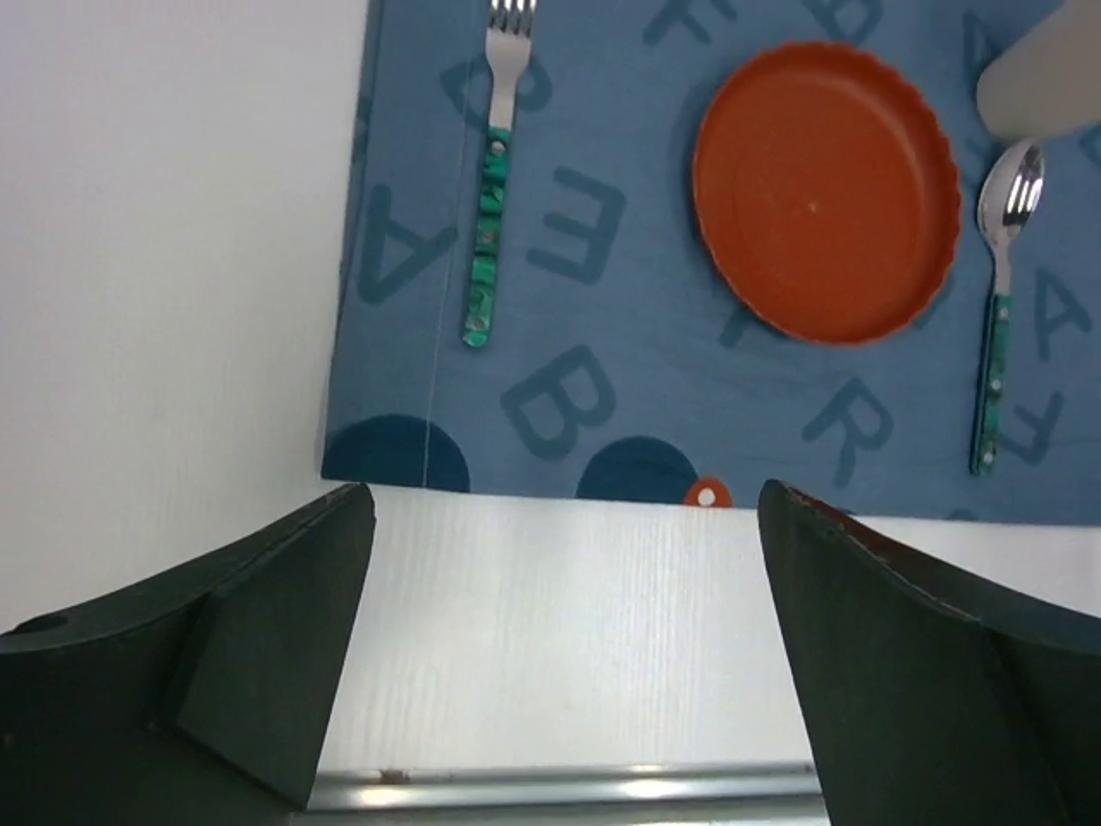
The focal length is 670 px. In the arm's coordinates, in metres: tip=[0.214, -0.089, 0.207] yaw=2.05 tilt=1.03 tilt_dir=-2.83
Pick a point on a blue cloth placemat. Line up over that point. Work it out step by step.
Blue cloth placemat: at (625, 379)
Going straight down, the gripper lands at: (460, 504)
Error right in the image ≈ 0.085 m
Error up in the image ≈ 0.066 m
Image right, in the arm's axes = (cos(yaw), sin(yaw)) = (cos(2.05), sin(2.05)) = (-0.461, 0.887)
Image up, in the arm's axes = (-sin(yaw), cos(yaw)) = (-0.887, -0.461)
Move = error right × image right + error up × image up = 0.085 × (-0.461, 0.887) + 0.066 × (-0.887, -0.461) = (-0.098, 0.045) m
Goal = tip + move = (0.214, -0.089) + (-0.098, 0.045) = (0.116, -0.044) m
Distance to move = √((-0.098)² + 0.045²) = 0.108 m
Already lined up (within 0.02 m)? 0.108 ≥ 0.02, so no
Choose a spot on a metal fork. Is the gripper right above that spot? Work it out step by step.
Metal fork: at (503, 47)
Going straight down, the gripper lands at: (460, 504)
Error right in the image ≈ 0.015 m
Error up in the image ≈ 0.242 m
Image right, in the arm's axes = (cos(yaw), sin(yaw)) = (cos(2.05), sin(2.05)) = (-0.461, 0.887)
Image up, in the arm's axes = (-sin(yaw), cos(yaw)) = (-0.887, -0.461)
Move = error right × image right + error up × image up = 0.015 × (-0.461, 0.887) + 0.242 × (-0.887, -0.461) = (-0.222, -0.098) m
Goal = tip + move = (0.214, -0.089) + (-0.222, -0.098) = (-0.008, -0.187) m
Distance to move = √((-0.222)² + (-0.098)²) = 0.243 m
Lined up (within 0.02 m)? 0.243 ≥ 0.02, so no
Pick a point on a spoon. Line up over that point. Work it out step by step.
Spoon: at (1015, 181)
Going straight down, the gripper lands at: (460, 504)
Error right in the image ≈ 0.337 m
Error up in the image ≈ 0.200 m
Image right, in the arm's axes = (cos(yaw), sin(yaw)) = (cos(2.05), sin(2.05)) = (-0.461, 0.887)
Image up, in the arm's axes = (-sin(yaw), cos(yaw)) = (-0.887, -0.461)
Move = error right × image right + error up × image up = 0.337 × (-0.461, 0.887) + 0.200 × (-0.887, -0.461) = (-0.333, 0.207) m
Goal = tip + move = (0.214, -0.089) + (-0.333, 0.207) = (-0.119, 0.118) m
Distance to move = √((-0.333)² + 0.207²) = 0.392 m
Already lined up (within 0.02 m)? 0.392 ≥ 0.02, so no
